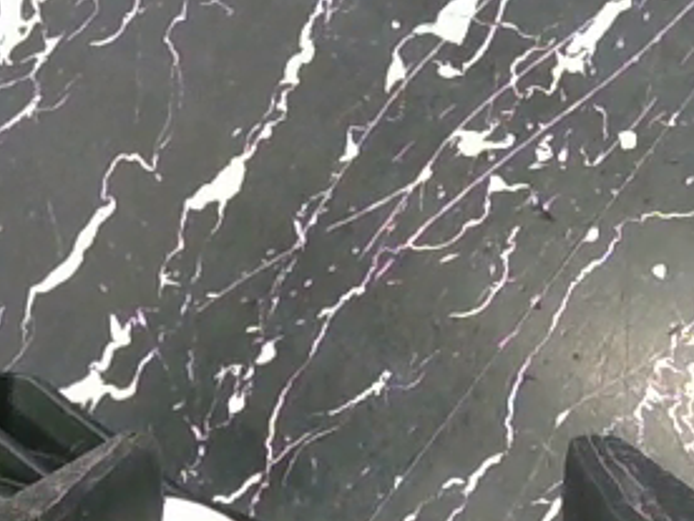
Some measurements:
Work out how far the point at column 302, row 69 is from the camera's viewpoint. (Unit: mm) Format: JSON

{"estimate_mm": 393}

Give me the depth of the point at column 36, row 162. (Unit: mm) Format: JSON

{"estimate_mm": 420}

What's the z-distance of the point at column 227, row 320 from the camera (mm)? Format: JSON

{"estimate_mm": 382}

